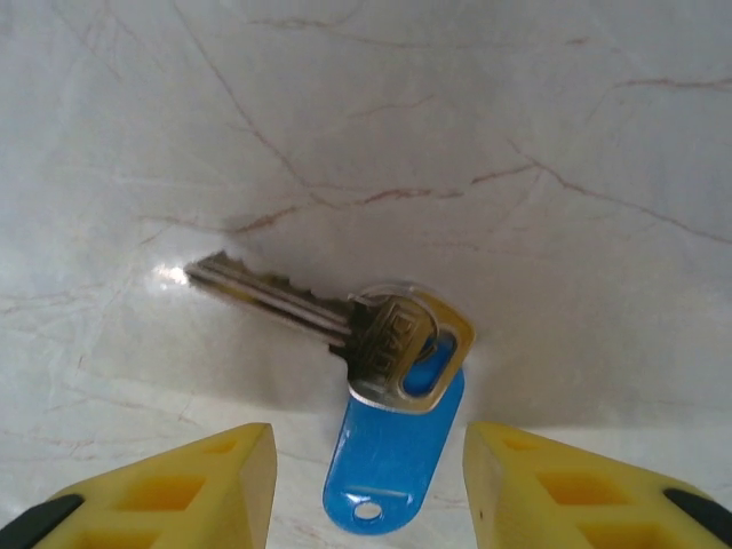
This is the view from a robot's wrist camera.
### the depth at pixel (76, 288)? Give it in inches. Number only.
4

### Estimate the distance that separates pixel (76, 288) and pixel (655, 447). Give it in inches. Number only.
5

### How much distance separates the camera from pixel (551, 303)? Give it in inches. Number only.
3

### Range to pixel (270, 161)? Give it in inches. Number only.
3

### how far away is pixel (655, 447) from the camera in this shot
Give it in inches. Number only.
4

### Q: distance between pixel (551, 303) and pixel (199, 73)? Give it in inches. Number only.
3

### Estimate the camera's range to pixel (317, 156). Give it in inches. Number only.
3

